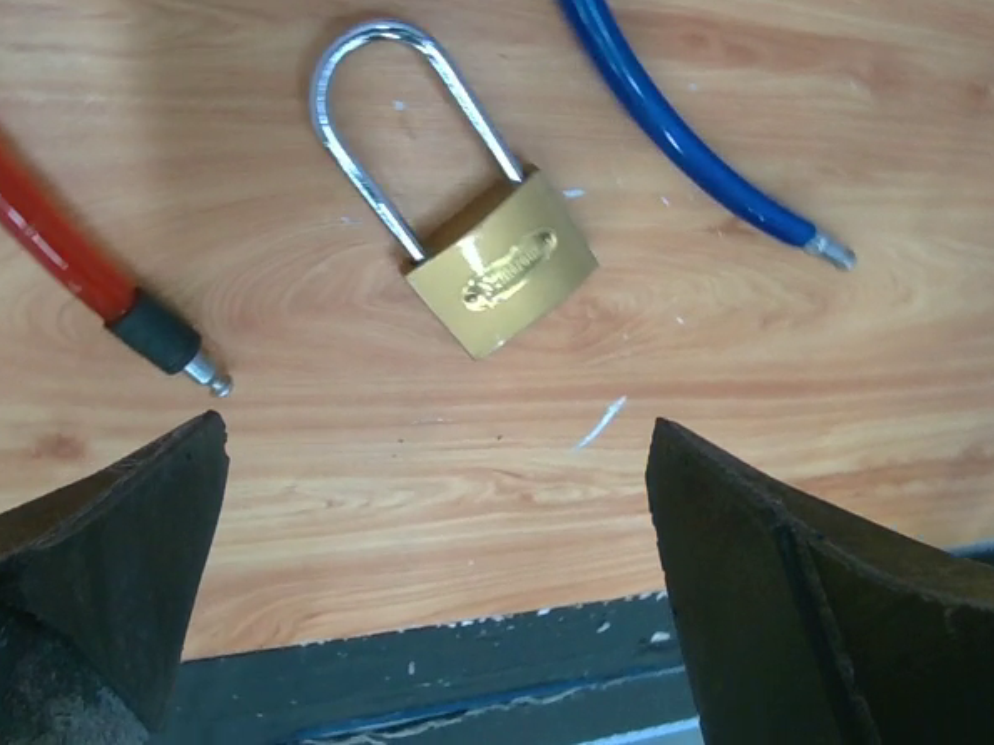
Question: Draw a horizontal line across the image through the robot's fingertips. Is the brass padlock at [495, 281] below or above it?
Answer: The brass padlock at [495, 281] appears above the robot's fingertips in the image.

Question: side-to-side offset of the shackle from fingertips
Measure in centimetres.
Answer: Maybe 1.8 cm to the left.

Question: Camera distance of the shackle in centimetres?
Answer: Close to 20.8 cm.

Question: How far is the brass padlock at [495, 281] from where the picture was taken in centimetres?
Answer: Looks like 25.3 cm.

